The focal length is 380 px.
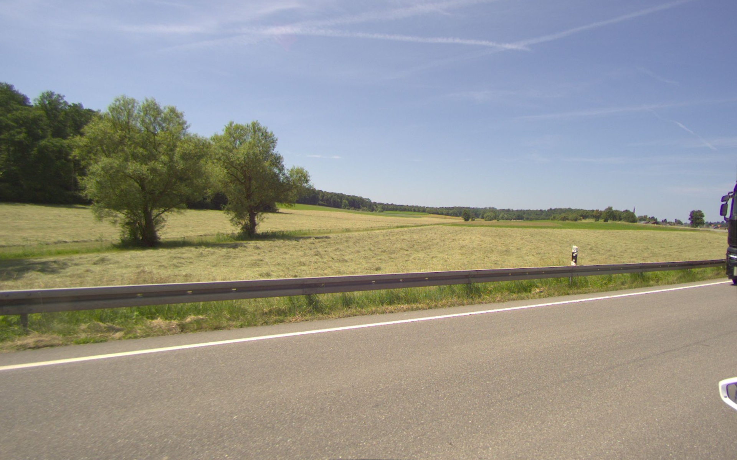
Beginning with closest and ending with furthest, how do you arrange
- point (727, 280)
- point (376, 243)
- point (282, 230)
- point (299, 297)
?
1. point (299, 297)
2. point (727, 280)
3. point (376, 243)
4. point (282, 230)

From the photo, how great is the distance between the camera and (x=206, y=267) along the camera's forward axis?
827 inches

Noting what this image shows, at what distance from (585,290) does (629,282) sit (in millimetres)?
2933

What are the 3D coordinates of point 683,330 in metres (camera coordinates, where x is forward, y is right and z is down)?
(6.09, 5.03, 1.51)

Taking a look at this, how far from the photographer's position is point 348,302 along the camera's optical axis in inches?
347

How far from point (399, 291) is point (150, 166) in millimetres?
32485

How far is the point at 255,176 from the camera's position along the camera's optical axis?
154 feet

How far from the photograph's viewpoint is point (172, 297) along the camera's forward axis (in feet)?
18.9

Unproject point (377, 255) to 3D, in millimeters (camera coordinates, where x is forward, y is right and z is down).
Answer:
(30711, 533, 1819)

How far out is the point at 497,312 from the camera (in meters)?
7.14

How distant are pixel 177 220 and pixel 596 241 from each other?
7569cm

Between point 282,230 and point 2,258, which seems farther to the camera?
point 282,230

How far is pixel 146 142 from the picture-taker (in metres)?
34.4

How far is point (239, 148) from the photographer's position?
42172mm

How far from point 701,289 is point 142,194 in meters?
36.2

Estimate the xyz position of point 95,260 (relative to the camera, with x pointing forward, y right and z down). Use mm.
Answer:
(20827, -15212, 1478)

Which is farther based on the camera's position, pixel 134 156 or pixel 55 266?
pixel 134 156

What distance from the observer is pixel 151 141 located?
3442 cm

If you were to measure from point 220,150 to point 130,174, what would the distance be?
42.7 ft

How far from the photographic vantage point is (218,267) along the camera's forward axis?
21.4 m

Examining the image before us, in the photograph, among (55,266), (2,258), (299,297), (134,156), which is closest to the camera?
(299,297)

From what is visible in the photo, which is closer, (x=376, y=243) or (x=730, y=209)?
(x=730, y=209)

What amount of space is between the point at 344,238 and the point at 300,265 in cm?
2340
